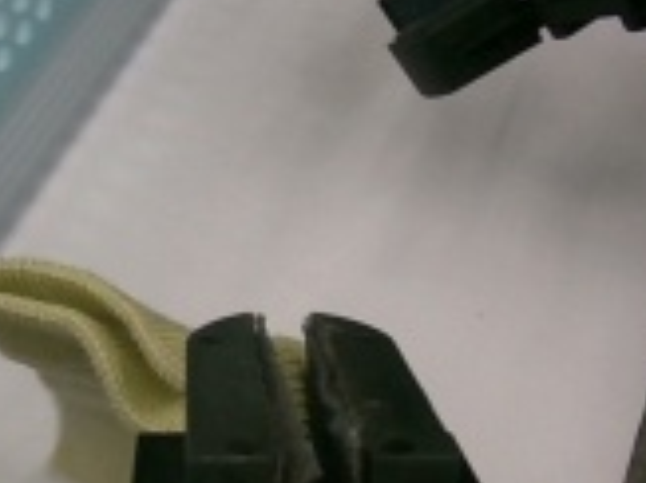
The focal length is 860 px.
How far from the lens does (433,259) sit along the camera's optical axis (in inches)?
12.40

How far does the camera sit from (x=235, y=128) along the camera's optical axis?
333mm

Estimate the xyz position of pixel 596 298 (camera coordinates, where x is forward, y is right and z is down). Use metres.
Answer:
(0.319, 0.095, 0.021)

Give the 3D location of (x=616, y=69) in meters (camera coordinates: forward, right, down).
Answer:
(0.386, 0.120, -0.071)

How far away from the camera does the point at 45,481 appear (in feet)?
0.791

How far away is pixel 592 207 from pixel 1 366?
0.224 metres

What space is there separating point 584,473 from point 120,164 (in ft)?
0.623

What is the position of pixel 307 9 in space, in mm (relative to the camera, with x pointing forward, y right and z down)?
(377, -8, -97)

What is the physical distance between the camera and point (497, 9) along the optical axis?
0.878 ft

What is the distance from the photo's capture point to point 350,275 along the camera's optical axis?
0.305 metres

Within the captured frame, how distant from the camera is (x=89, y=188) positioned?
30.4cm

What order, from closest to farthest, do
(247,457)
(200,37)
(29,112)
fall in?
(247,457) < (29,112) < (200,37)

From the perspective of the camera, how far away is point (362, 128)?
1.131 feet

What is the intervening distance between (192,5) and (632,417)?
0.233m

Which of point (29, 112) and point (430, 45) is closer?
point (430, 45)

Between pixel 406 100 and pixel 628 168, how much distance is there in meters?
0.090

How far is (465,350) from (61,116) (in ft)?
0.558

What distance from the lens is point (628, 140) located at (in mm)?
365

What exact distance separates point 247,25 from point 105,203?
109 millimetres

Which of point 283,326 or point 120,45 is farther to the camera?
point 120,45

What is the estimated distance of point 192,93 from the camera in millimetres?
338

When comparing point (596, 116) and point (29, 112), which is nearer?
point (29, 112)

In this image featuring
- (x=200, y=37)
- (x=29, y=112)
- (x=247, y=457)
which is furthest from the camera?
(x=200, y=37)
